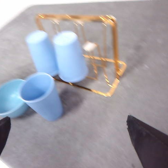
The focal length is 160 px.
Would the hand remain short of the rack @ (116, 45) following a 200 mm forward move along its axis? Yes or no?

Yes.

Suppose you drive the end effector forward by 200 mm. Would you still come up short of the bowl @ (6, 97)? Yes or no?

Yes.

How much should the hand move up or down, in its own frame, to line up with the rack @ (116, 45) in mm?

Up by 23 mm.

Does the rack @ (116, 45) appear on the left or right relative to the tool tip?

Right.

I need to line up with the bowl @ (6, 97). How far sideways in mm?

Left by 186 mm.

